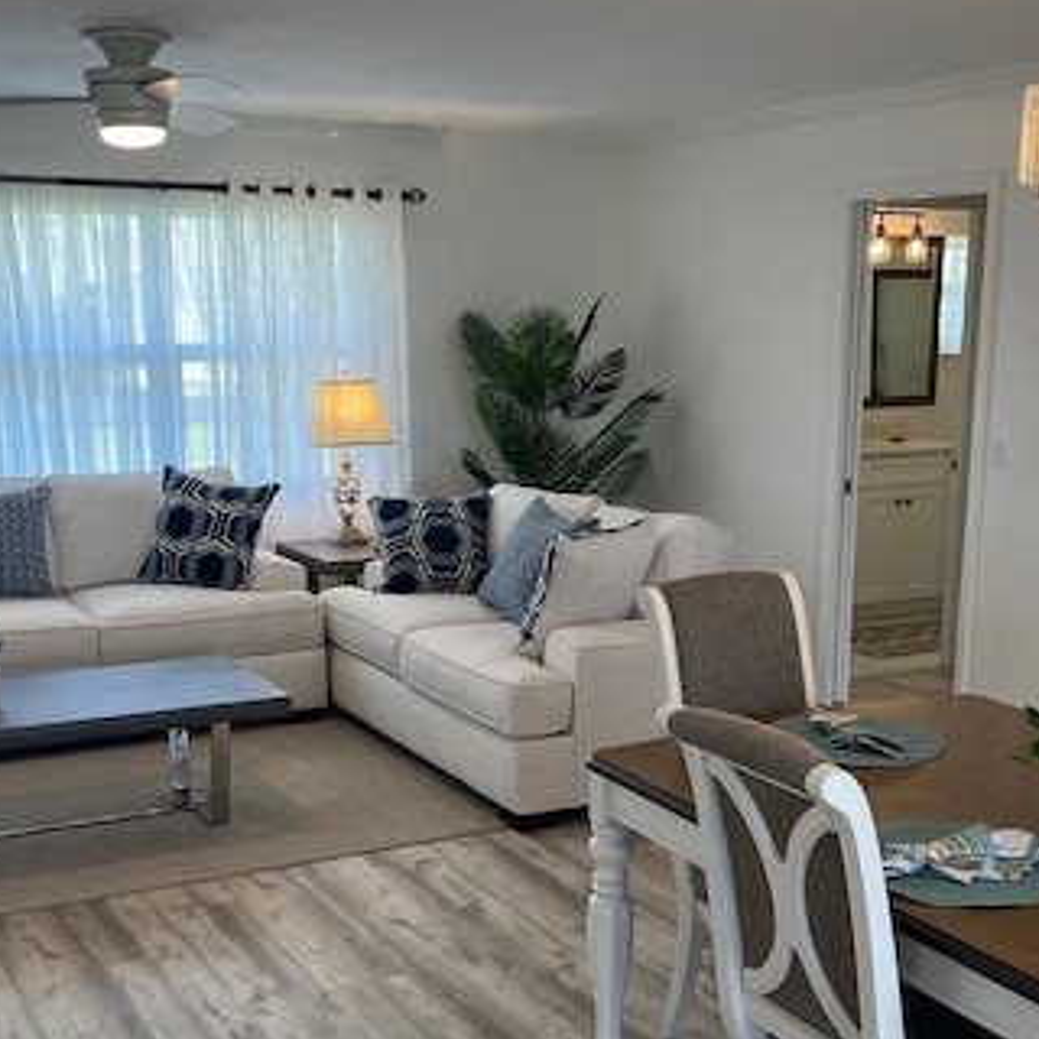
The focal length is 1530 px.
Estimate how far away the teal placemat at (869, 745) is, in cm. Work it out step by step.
Edges: (775, 726), (934, 733)
Physical span ~ 30.6 cm
Span in the image = sqrt((934 - 775)**2 + (733 - 726)**2) = 159 px
Depth = focal length * physical span / span in the image = 1530 * 30.6 / 159 = 294.5 cm
